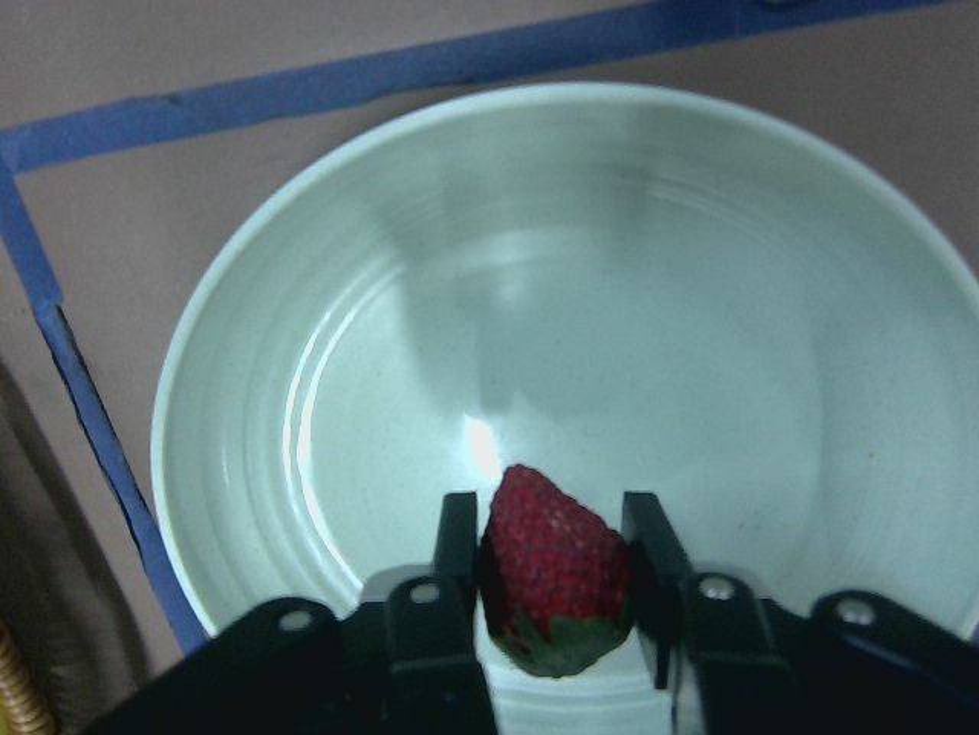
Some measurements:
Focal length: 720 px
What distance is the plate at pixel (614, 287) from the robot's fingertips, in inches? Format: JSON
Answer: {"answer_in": 2.3}
